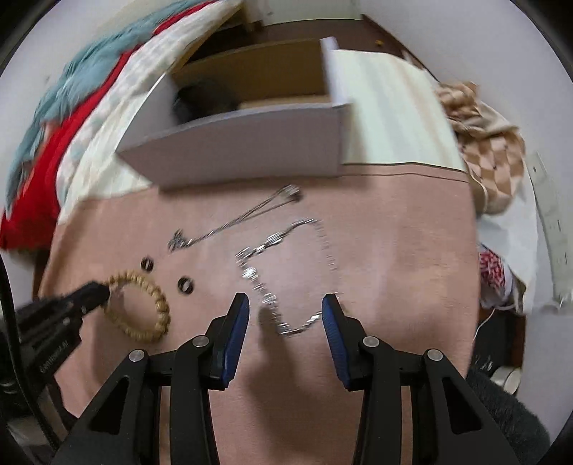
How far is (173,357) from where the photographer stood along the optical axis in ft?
0.230

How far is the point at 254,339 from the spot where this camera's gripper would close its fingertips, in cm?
3.7

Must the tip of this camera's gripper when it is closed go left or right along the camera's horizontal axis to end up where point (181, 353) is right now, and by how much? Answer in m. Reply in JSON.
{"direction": "left", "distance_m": 0.039}

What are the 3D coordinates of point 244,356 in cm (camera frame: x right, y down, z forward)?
(-2.8, 7.7, 13.5)

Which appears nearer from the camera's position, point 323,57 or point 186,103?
point 323,57

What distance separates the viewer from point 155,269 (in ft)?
0.544

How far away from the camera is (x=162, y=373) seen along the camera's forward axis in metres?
0.061

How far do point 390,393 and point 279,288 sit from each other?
104 mm

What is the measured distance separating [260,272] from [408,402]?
144 mm

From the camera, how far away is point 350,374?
0.065 metres

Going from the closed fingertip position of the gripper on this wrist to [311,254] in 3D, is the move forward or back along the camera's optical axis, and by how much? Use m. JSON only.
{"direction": "forward", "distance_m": 0.020}

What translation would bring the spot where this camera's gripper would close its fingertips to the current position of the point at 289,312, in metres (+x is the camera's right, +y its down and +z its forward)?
(0.001, 0.009, 0.010)

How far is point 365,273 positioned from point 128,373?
0.141 metres

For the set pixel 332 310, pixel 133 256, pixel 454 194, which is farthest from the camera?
pixel 133 256

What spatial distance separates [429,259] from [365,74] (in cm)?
22.4

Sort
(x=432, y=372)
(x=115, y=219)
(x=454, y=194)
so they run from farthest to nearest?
(x=115, y=219), (x=454, y=194), (x=432, y=372)

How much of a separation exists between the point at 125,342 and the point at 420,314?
0.806 feet

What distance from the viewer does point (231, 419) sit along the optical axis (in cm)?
12.0

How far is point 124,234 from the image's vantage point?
18.5cm

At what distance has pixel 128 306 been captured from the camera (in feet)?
0.526

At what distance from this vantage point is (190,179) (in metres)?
0.171

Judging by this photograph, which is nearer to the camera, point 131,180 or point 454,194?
point 454,194

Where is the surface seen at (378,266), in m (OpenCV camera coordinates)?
(0.062, 0.016, 0.139)

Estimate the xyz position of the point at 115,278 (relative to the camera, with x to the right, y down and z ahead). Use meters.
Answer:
(-0.172, 0.036, 0.171)

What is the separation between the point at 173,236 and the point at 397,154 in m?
0.205

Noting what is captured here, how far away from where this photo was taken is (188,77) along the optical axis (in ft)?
0.562

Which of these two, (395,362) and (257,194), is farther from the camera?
(257,194)
